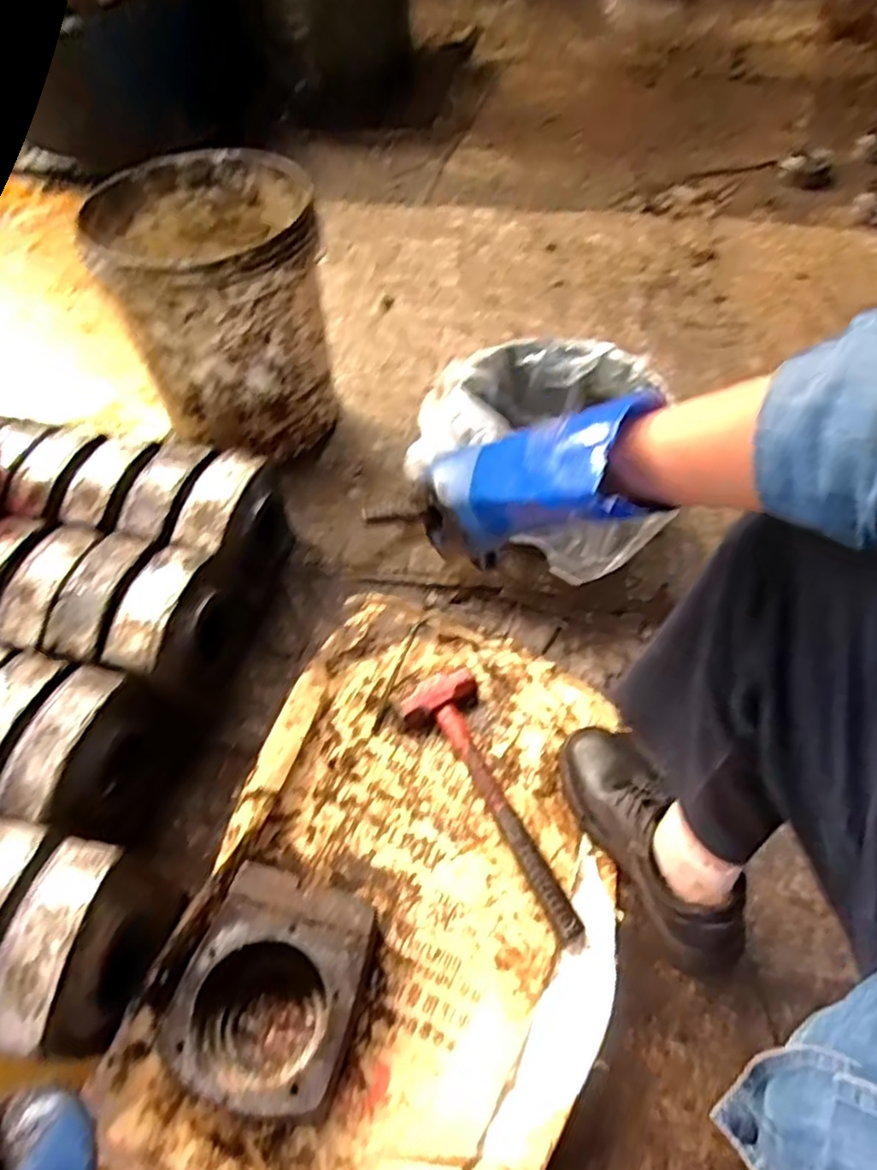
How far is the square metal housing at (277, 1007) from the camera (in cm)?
63.7
